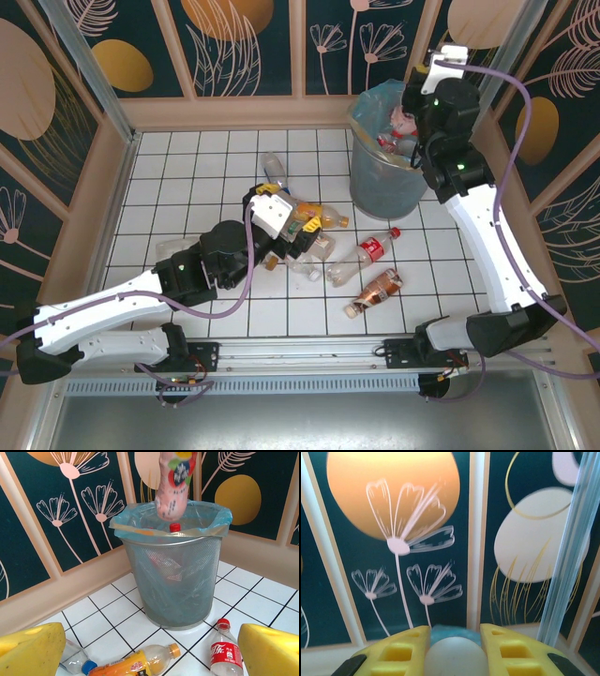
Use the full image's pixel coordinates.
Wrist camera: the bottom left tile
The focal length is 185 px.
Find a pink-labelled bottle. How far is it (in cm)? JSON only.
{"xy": [173, 486], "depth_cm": 34.5}
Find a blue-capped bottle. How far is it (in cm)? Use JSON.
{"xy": [77, 660], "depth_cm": 45.9}
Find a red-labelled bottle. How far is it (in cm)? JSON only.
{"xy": [221, 650], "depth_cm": 38.2}
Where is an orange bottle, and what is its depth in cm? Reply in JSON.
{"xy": [135, 664], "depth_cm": 38.4}
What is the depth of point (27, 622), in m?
0.619
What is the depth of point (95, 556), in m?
0.697
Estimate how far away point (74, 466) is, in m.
0.548
